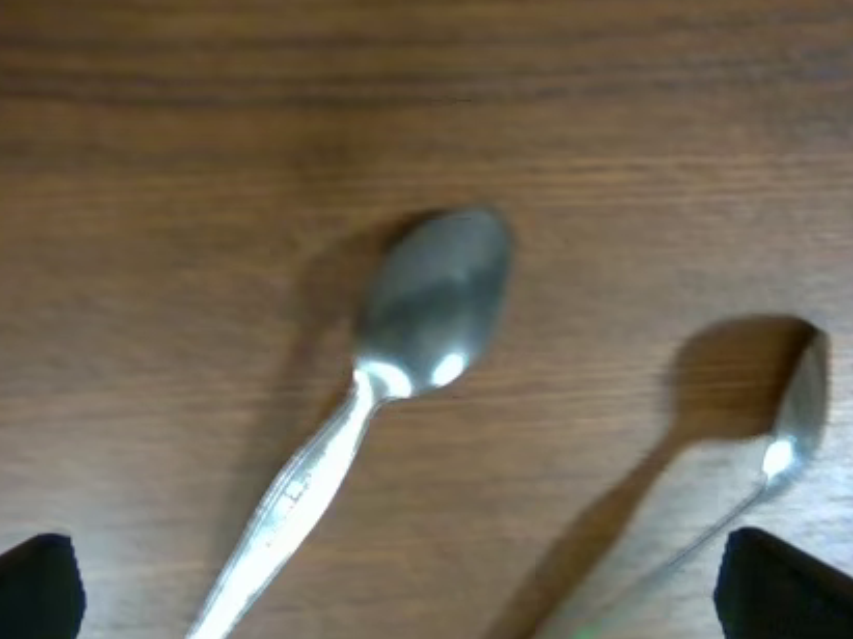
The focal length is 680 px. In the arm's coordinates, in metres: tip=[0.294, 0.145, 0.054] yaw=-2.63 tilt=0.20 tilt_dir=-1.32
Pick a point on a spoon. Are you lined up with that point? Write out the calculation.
Spoon: at (436, 293)
Where the gripper would land: (386, 403)
Gap right in the picture ≈ 0.011 m
Gap up in the picture ≈ 0.027 m
Picture right, in the arm's axes = (cos(yaw), sin(yaw)) = (cos(-2.63), sin(-2.63)) = (-0.872, -0.490)
Picture up, in the arm's axes = (-sin(yaw), cos(yaw)) = (0.490, -0.872)
Move = gap right × picture right + gap up × picture up = 0.011 × (-0.872, -0.490) + 0.027 × (0.490, -0.872) = (0.004, -0.029) m
Target = tip + move = (0.294, 0.145) + (0.004, -0.029) = (0.298, 0.116) m
Length of the move = √(0.004² + (-0.029)²) = 0.029 m
Lined up (within 0.02 m)? 0.029 ≥ 0.02, so no
